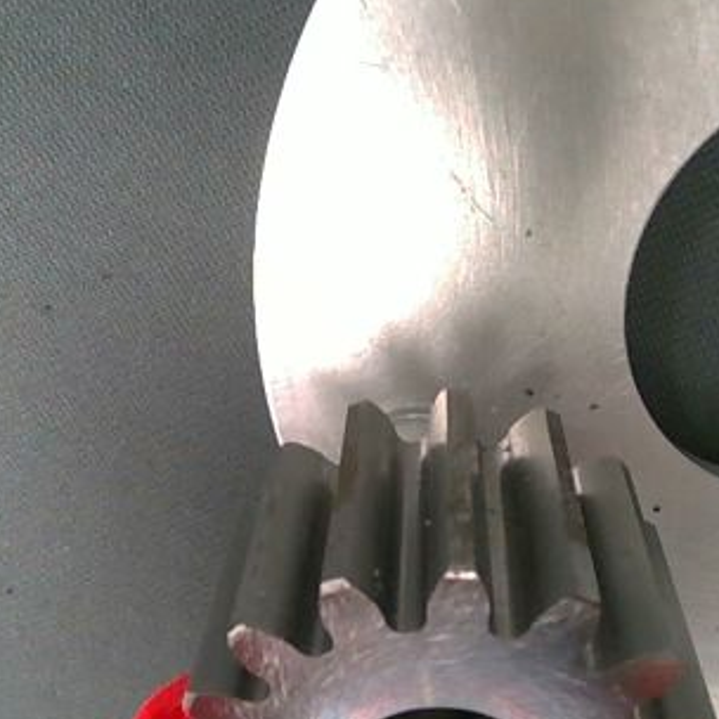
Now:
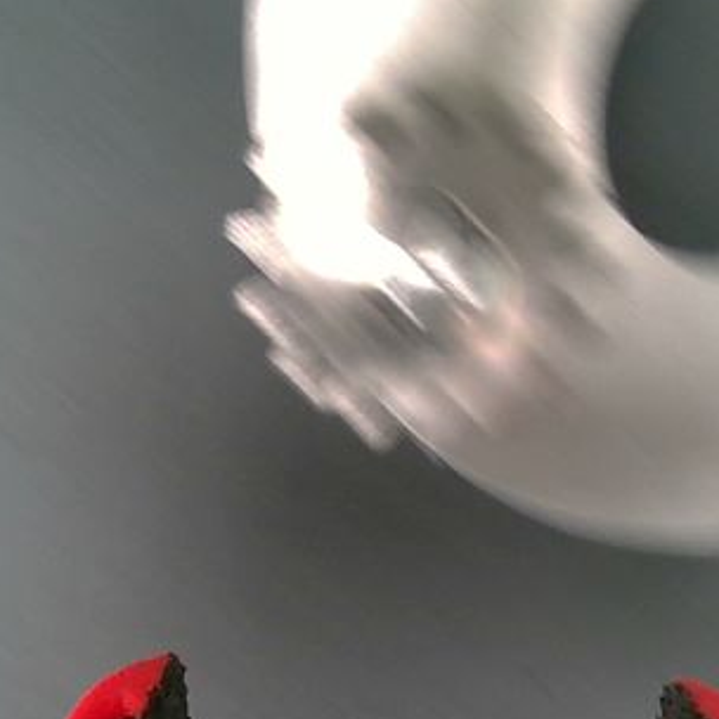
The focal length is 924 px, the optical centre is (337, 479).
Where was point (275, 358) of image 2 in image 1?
moved
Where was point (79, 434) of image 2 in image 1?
[57, 572]
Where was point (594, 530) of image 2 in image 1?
hidden
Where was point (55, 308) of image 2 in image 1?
[34, 439]
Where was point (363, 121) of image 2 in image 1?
moved
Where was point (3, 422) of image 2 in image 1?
out of view
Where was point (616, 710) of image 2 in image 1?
out of view
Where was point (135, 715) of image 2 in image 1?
on the gripper
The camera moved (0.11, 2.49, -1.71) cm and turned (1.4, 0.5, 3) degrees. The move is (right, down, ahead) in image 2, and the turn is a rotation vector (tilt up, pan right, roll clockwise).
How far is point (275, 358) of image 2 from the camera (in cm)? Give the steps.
Same point in image 1: it moved, so can't triangulate
Estimated depth ≈ 13.9 cm
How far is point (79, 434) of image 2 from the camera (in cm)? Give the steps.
Same point in image 1: (57, 572)
Lens distortion: small
Corrected for the turn = (57, 572) rotated by (-1.4, -0.5, -3) degrees = (53, 610)
Shift in y = 610 − 434 = 176 px
Pixels from centre = 610 − 479 = 131 px
Depth = (focal length × move down − pixels from centre × move ahead) ÷ shift = (924 × 2.49 − 131 × (-1.71)) ÷ 176 = (2300.76 − (-224.01)) ÷ 176 = 2524.77 ÷ 176 = 14.3 cm
